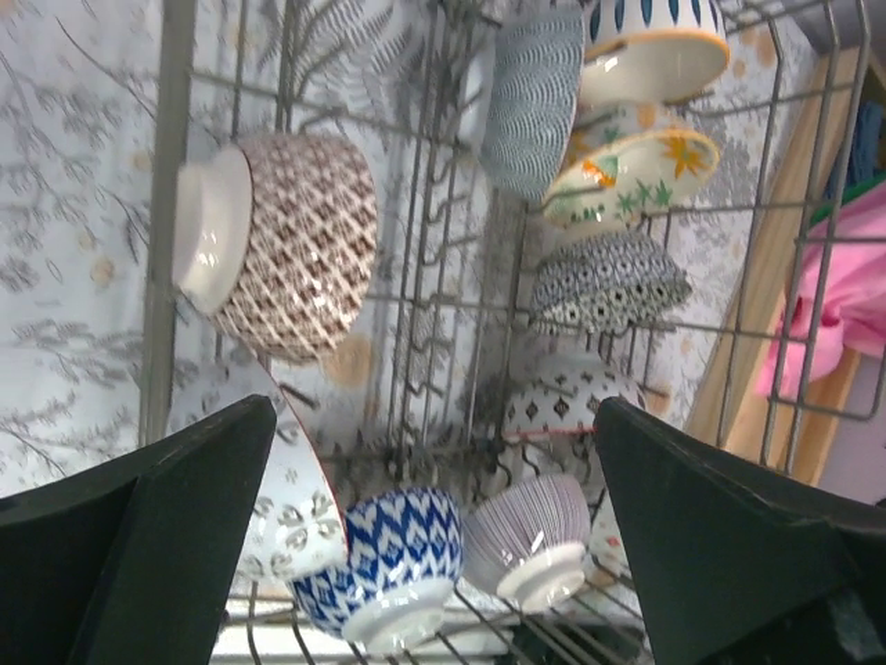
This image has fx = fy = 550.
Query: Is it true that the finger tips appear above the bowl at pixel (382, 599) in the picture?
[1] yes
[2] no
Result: [1]
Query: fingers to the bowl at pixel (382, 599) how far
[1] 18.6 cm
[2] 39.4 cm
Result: [1]
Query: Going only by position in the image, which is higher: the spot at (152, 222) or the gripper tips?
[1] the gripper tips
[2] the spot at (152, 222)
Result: [2]
